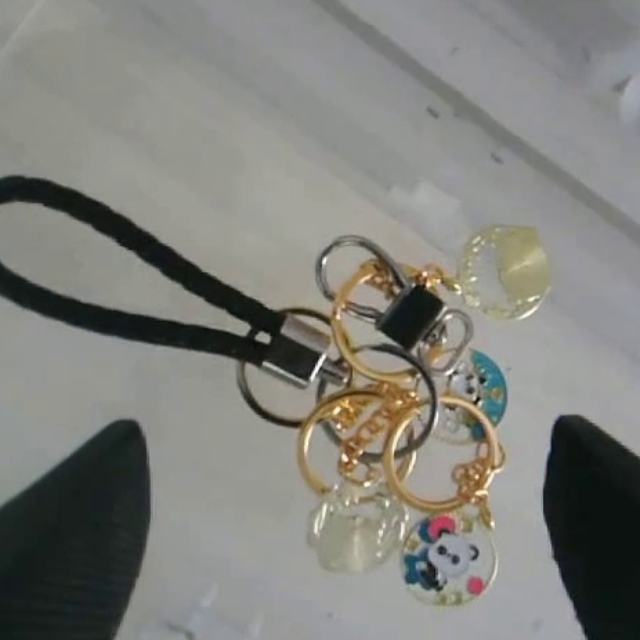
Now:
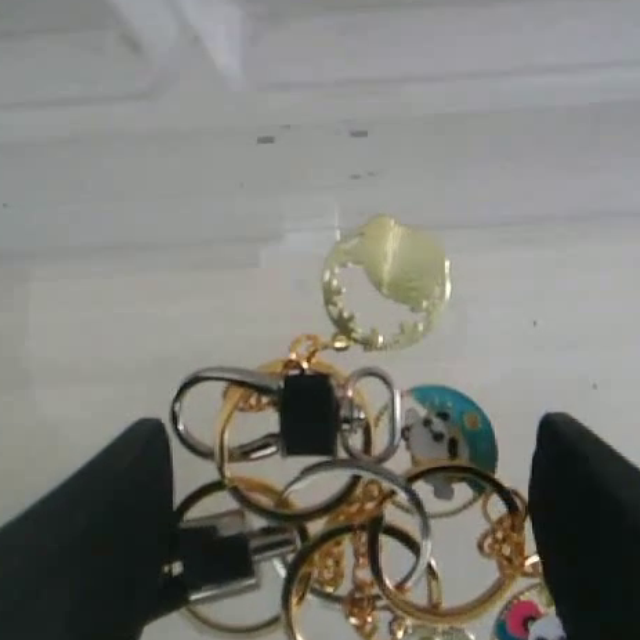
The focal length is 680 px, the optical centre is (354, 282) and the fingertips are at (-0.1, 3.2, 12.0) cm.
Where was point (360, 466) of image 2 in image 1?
[420, 367]
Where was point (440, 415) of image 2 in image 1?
[480, 378]
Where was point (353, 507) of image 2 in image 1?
[394, 389]
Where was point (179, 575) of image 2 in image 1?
[264, 344]
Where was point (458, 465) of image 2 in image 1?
[475, 413]
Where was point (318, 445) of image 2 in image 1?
[403, 337]
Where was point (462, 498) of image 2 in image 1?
[460, 436]
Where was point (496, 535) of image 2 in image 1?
[469, 471]
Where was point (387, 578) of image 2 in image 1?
[393, 442]
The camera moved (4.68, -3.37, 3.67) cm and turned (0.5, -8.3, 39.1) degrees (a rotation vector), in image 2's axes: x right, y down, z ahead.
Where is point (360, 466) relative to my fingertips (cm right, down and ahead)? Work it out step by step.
Same point in image 1: (420, 367)
Lens distortion: small
With the camera's turn undone = (420, 367) rotated by (-0.5, 8.3, -39.1) degrees = (557, 280)
Disparity in x = 557 − 360 = 197 px
Pixels from centre = 557 − 354 = 203 px
Depth = (focal length × move right − pixels from centre × move ahead) ÷ disparity = (680 × 4.68 − 203 × 3.67) ÷ 197 = (3182.4 − 745.01) ÷ 197 = 2437.39 ÷ 197 = 12.4 cm
Right of the camera = (x − centre x) × depth ÷ focal length = (360 − 354) × 12.4 ÷ 680 = 0.1 cm
Down from the camera = (y − centre y) × depth ÷ focal length = (466 − 282) × 12.4 ÷ 680 = 3.4 cm
Offset = (right, down, depth) − fingertips = (0.1, 3.4, 12.4) − (-0.1, 3.2, 12.0) = (0.2, 0.2, 0.4) cm
Between the fingers? yes
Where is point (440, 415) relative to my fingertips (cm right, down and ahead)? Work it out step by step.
Same point in image 1: (480, 378)
Lens distortion: small
With the camera's turn undone = (480, 378) rotated by (-0.5, 8.3, -39.1) degrees = (614, 249)
Disparity in x = 614 − 440 = 174 px
Pixels from centre = 614 − 354 = 260 px
Depth = (focal length × move right − pixels from centre × move ahead) ÷ disparity = (680 × 4.68 − 260 × 3.67) ÷ 174 = (3182.4 − 954.2) ÷ 174 = 2228.2 ÷ 174 = 12.8 cm
Right of the camera = (x − centre x) × depth ÷ focal length = (440 − 354) × 12.8 ÷ 680 = 1.6 cm
Down from the camera = (y − centre y) × depth ÷ focal length = (415 − 282) × 12.8 ÷ 680 = 2.5 cm
Offset = (right, down, depth) − fingertips = (1.6, 2.5, 12.8) − (-0.1, 3.2, 12.0) = (1.7, -0.7, 0.8) cm
Between the fingers? maybe
